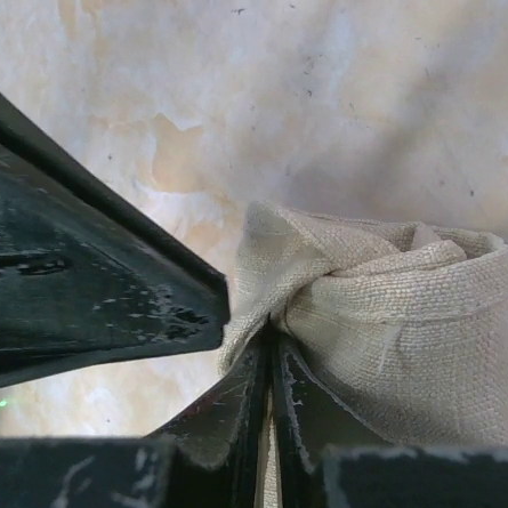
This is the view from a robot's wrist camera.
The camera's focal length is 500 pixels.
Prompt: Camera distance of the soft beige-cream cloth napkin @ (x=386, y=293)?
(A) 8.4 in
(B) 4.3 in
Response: B

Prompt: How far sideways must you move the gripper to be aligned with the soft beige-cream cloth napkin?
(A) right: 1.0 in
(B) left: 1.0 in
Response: A

